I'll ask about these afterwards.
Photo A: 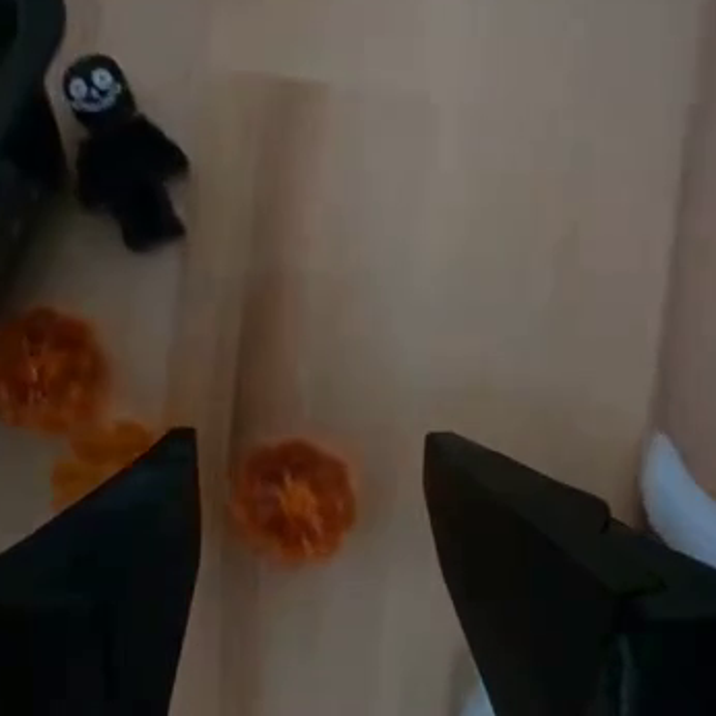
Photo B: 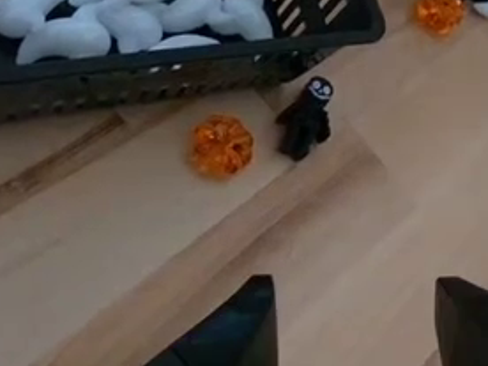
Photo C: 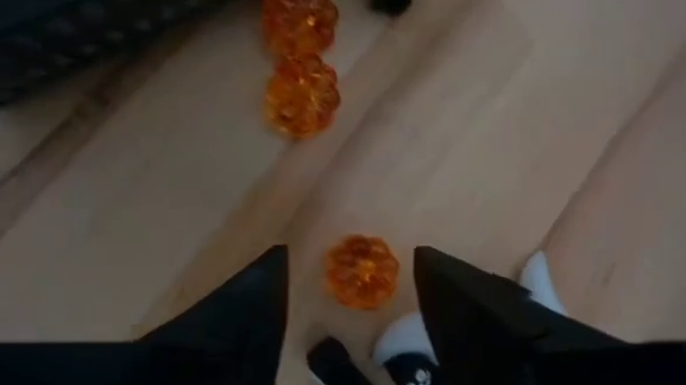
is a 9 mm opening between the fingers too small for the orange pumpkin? yes
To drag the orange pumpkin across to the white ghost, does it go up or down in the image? down
